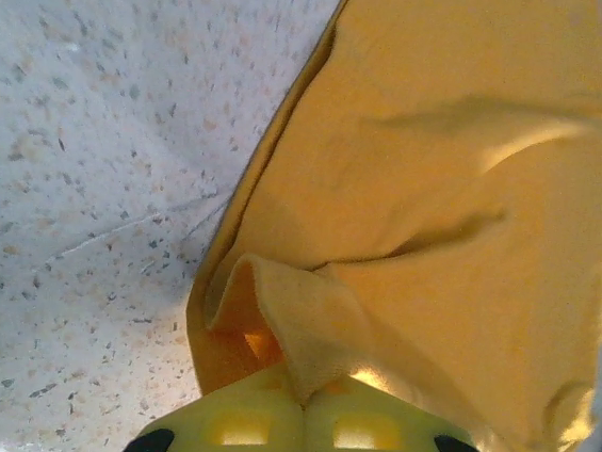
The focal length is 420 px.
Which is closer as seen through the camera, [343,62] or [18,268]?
[18,268]

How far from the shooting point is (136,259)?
13.9 centimetres

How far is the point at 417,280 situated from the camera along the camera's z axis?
0.769ft

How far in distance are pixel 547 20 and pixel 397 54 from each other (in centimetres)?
19.3

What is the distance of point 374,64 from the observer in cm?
20.2

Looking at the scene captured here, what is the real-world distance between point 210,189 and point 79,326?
0.06 metres

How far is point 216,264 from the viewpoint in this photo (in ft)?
0.52

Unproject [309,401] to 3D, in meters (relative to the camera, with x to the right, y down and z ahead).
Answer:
(0.001, 0.031, 0.072)

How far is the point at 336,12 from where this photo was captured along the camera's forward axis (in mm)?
185

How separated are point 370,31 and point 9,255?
0.17 m

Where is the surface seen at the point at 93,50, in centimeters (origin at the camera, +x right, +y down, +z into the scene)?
(-6.2, -5.2, 12.3)

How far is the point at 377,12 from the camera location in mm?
201

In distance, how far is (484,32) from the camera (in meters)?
0.26

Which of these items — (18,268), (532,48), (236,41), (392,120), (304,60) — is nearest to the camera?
(18,268)

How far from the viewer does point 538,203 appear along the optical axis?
1.091 ft

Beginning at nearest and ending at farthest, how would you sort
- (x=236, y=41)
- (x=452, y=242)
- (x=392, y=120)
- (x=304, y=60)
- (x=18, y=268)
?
(x=18, y=268)
(x=236, y=41)
(x=304, y=60)
(x=392, y=120)
(x=452, y=242)

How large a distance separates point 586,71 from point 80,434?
0.47 m

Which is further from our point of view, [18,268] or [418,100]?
[418,100]

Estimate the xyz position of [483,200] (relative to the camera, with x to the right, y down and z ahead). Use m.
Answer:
(0.118, -0.016, 0.269)

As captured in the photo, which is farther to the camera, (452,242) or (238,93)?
(452,242)

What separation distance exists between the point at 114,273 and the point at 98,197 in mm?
25

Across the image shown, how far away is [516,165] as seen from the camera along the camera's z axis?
0.29 meters

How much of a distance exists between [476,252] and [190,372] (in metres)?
0.20
